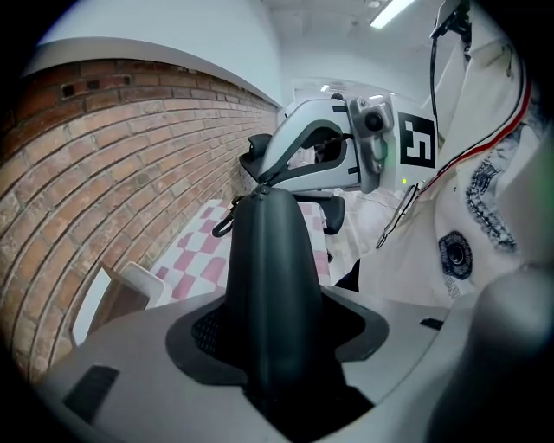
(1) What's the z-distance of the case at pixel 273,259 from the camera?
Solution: 80 mm
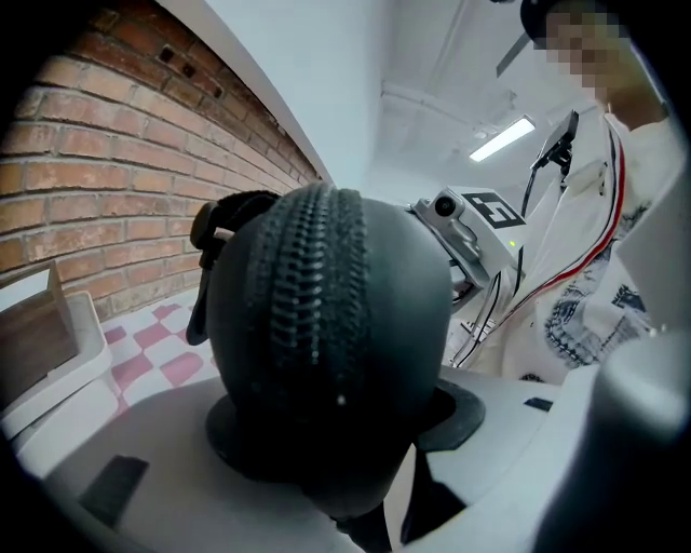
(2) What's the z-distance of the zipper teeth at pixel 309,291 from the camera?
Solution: 61 mm
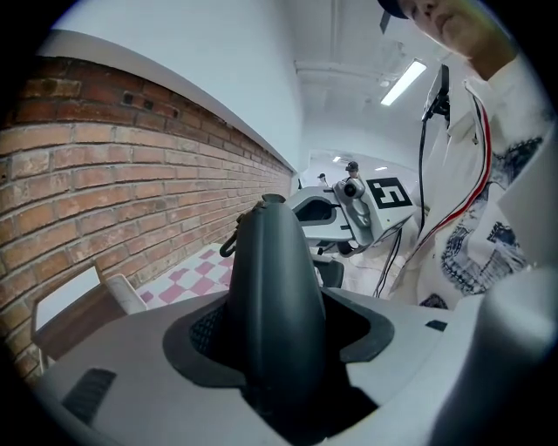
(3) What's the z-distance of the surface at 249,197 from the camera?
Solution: 1124 mm
